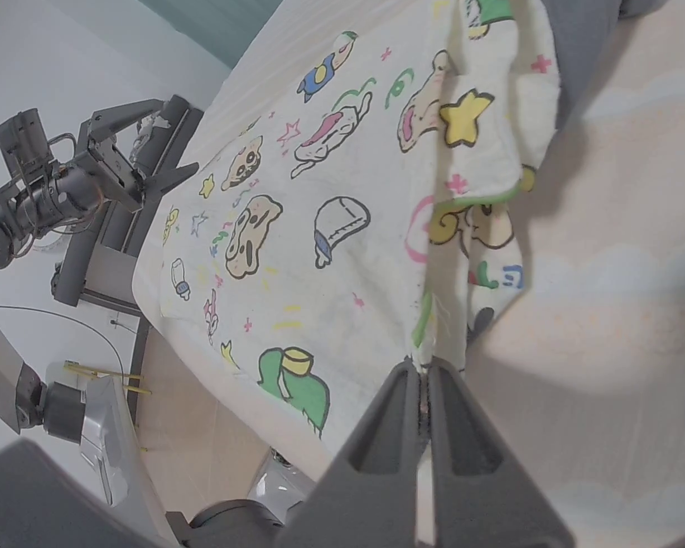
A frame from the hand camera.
Give me the range from the camera to the spot at pixel (671, 324).

Roughly 5.2 centimeters.

If you stretched a string from the spot at pixel (181, 57) straight to the spot at pixel (525, 212), how long would it be?

Roughly 268.2 centimeters.

What's the depth of the spot at pixel (191, 366) in this frame?

Roughly 30.2 centimeters.

Report the depth value at the spot at pixel (634, 201).

Roughly 6.4 centimeters.

